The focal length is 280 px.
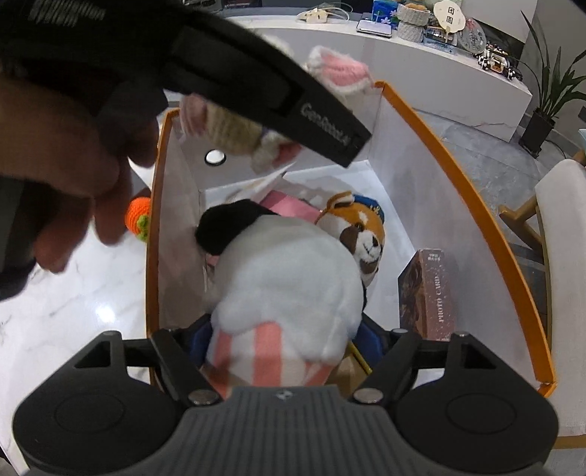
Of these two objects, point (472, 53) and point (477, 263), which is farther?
point (472, 53)

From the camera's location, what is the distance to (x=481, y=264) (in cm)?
16.1

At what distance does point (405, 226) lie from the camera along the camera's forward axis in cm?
26.0

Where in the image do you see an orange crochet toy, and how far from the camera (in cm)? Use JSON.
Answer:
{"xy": [139, 217], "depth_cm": 25.8}

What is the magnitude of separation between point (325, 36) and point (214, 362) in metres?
1.186

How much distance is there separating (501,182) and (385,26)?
0.810 meters

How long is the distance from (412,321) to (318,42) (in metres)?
1.134

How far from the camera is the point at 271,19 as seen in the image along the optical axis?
996 millimetres

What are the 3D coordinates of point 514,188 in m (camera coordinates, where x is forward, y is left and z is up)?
(0.827, -0.866, 0.201)

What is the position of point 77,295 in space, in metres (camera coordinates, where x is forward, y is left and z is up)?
(0.238, 0.239, -0.061)

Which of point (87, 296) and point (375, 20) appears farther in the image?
point (375, 20)

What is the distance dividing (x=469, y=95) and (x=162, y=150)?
1210mm

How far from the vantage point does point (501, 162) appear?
89.9cm

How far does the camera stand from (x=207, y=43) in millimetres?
58

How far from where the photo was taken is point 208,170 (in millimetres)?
285

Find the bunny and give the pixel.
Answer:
[254,135]

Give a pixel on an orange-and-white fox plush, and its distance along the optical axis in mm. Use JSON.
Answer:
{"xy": [361, 231], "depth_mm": 210}

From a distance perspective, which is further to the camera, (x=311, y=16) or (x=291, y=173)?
(x=311, y=16)

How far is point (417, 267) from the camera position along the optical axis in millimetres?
195

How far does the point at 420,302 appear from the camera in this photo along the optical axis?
7.20 inches

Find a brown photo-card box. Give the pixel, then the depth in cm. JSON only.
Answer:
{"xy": [426, 296], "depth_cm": 17.8}
